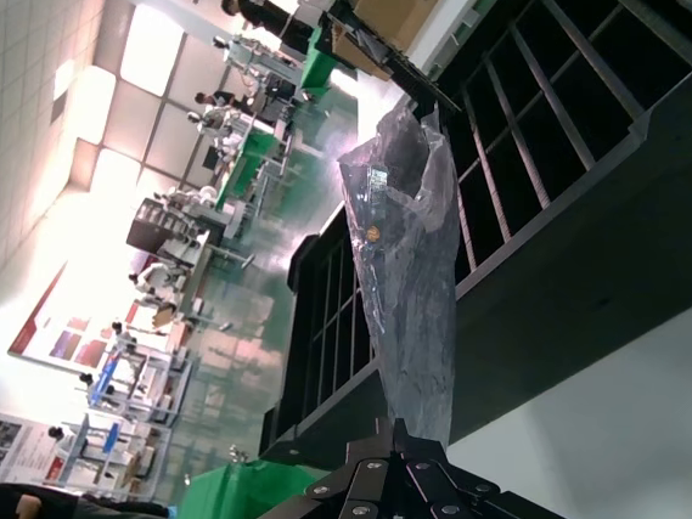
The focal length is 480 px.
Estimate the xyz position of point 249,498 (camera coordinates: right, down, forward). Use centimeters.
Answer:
(-23.2, 58.0, 115.8)

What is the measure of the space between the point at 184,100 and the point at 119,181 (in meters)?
1.769

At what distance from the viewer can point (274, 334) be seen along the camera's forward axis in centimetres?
412.4

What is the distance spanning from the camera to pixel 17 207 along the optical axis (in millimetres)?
7045

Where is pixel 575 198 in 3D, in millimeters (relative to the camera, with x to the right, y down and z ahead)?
(136, -36, 278)

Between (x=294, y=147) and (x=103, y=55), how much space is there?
3379mm

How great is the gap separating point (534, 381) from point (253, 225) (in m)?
6.900

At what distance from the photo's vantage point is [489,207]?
1.437ft

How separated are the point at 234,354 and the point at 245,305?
64.8 centimetres

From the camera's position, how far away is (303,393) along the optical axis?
1.965ft

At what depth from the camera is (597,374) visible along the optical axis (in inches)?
15.62

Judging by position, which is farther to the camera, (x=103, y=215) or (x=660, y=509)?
(x=103, y=215)

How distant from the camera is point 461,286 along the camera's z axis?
34.8 centimetres

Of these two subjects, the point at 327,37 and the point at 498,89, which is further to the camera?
the point at 327,37

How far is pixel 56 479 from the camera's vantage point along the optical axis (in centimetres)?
634.0

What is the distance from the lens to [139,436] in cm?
671.0

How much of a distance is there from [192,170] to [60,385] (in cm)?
393.8

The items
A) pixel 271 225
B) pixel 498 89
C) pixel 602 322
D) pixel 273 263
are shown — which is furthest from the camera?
pixel 271 225

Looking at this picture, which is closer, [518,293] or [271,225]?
[518,293]

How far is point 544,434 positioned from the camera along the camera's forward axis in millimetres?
419

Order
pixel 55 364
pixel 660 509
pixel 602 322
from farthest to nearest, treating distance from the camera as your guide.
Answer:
pixel 55 364 → pixel 602 322 → pixel 660 509

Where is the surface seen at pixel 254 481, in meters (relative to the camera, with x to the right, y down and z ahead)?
(-0.220, 0.537, 1.156)

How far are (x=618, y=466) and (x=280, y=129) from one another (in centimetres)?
681.7
